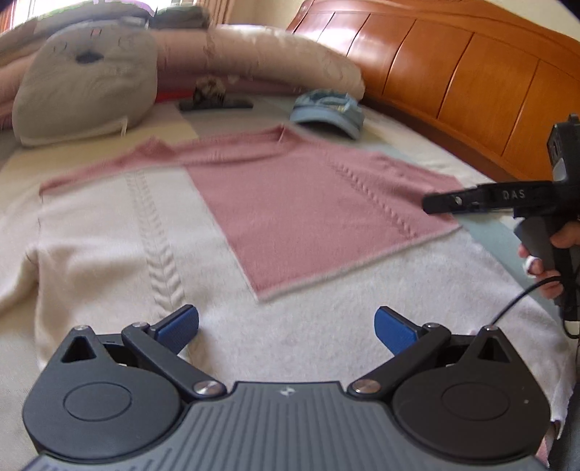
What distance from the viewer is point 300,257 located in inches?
7.86

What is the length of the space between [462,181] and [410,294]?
16.42 inches

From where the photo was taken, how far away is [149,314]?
139 millimetres

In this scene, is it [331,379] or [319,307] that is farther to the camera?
[319,307]

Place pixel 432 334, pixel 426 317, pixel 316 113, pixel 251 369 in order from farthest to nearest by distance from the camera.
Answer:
pixel 316 113, pixel 426 317, pixel 251 369, pixel 432 334

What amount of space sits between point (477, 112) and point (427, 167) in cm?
38.2

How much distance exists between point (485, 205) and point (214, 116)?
0.46m

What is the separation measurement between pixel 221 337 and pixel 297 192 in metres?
0.17

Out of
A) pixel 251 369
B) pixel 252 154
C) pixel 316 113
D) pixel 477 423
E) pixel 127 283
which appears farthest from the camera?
pixel 316 113

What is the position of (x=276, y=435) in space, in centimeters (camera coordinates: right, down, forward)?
(-0.2, 3.8, 4.4)

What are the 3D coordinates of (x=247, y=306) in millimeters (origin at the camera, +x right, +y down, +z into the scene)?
(-24, 38, 159)

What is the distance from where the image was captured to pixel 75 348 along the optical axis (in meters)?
0.07

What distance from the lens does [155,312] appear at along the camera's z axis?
0.463 feet

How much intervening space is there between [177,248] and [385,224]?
192 millimetres

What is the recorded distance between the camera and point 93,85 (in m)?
0.30

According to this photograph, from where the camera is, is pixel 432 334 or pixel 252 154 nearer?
pixel 432 334

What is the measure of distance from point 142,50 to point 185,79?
0.621 feet

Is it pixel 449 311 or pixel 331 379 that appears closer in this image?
pixel 331 379

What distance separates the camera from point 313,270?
192 millimetres

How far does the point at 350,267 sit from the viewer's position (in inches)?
7.86

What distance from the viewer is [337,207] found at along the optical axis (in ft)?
0.86

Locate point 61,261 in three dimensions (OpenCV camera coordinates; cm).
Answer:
(-15.2, 1.2, 13.5)

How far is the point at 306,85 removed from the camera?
0.72 metres
